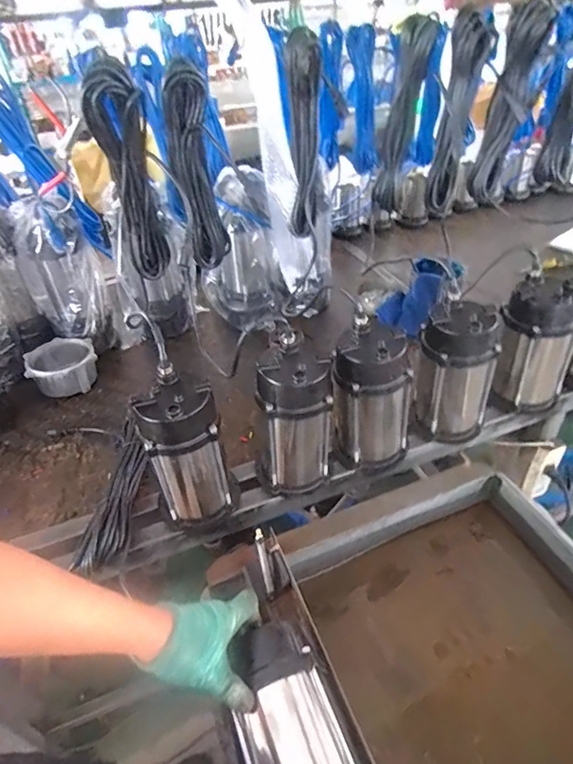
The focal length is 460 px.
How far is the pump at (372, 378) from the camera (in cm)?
81.0
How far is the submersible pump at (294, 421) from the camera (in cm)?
78.4
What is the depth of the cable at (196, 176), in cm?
83.5
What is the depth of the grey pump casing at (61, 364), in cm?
111.2
